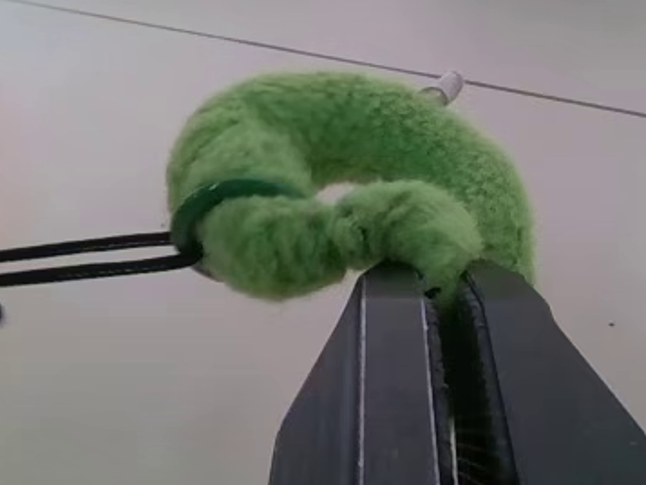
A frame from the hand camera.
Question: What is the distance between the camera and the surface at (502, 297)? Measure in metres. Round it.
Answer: About 0.08m

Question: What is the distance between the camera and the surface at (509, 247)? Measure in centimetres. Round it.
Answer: About 10cm

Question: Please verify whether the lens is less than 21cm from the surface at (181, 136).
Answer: Yes

